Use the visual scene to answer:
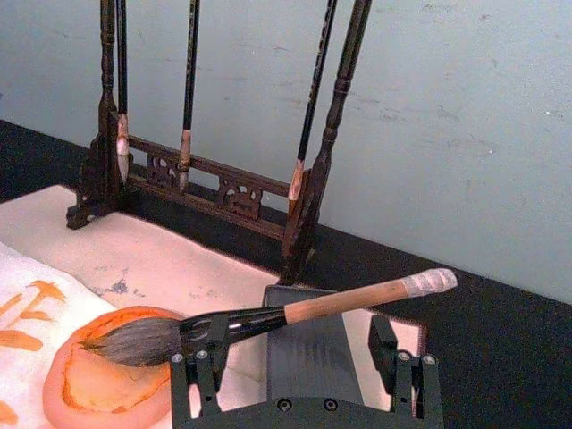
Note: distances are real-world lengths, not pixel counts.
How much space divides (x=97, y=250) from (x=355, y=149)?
1.078 feet

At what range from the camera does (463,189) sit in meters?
0.428

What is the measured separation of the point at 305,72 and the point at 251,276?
0.875 ft

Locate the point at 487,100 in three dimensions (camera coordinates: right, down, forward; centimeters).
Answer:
(22.5, -12.6, 38.5)

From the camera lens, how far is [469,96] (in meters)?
0.391

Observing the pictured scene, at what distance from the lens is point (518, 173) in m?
0.400

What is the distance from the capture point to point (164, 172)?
1.259 ft

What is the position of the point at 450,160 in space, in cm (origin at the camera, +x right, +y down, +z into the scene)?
(20.0, -6.6, 42.3)

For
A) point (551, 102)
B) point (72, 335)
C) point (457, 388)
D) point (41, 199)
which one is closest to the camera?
point (72, 335)

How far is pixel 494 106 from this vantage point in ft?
1.263

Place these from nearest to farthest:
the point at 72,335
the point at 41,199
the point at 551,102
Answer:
the point at 72,335
the point at 551,102
the point at 41,199

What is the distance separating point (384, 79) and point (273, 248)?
24.3 cm

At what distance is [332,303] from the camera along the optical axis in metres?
0.234

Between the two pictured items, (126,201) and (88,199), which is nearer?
(88,199)

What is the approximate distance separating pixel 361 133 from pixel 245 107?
0.552ft

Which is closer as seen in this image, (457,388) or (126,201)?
(457,388)

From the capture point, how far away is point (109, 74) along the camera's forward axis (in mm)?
368

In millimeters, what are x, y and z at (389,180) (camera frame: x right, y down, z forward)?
(137, -45, 459)

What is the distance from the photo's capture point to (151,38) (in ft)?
1.692

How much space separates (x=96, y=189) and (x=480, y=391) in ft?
1.434

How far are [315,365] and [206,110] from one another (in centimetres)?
41.4

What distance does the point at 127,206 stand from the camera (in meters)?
0.460

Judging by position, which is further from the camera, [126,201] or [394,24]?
[126,201]
